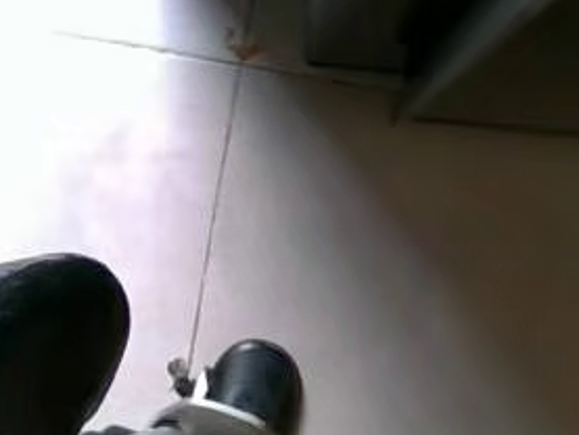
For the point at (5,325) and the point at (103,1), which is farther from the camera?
The point at (103,1)
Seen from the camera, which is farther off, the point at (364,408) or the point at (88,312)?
The point at (364,408)
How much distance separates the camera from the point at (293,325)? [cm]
About 61.8 centimeters
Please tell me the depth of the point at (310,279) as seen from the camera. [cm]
About 61.5 centimeters
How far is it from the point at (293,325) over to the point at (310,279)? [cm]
About 3.6 centimeters
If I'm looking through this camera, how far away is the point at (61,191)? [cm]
About 63.2 centimeters
